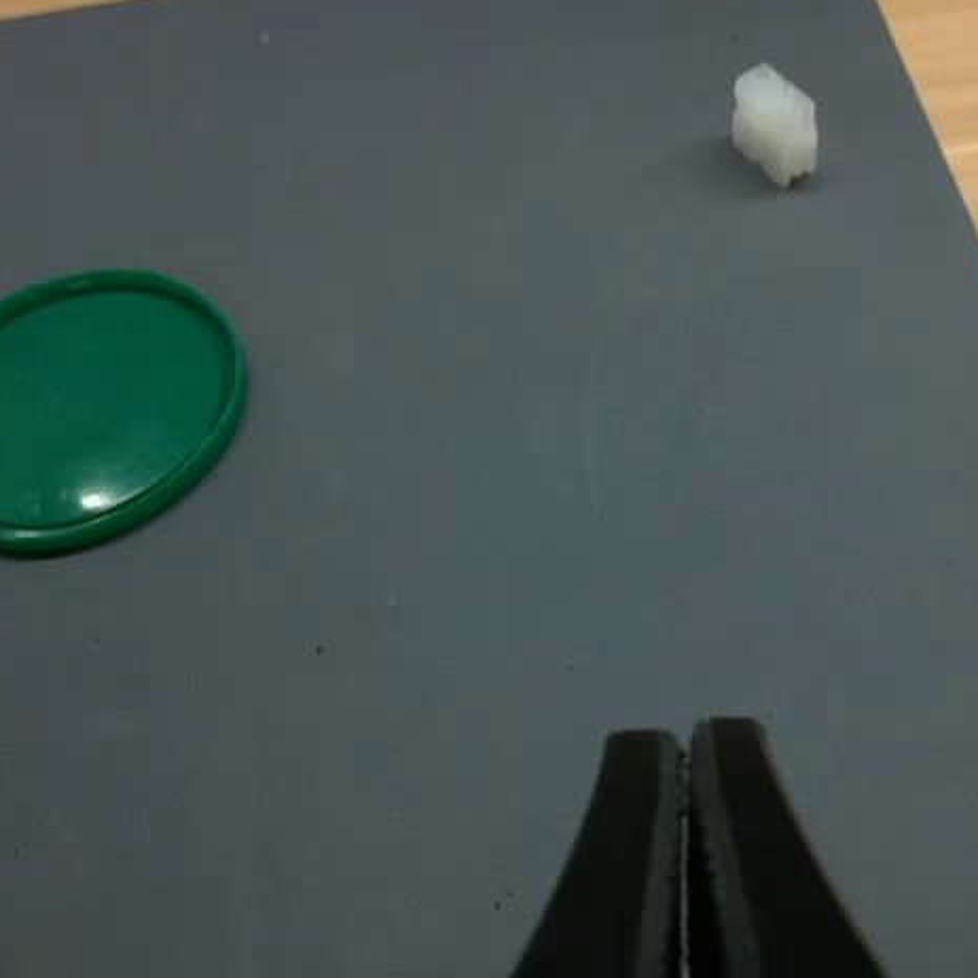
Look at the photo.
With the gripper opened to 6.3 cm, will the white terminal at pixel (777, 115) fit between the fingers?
yes
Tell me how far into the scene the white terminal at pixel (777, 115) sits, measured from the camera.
about 36.0 cm
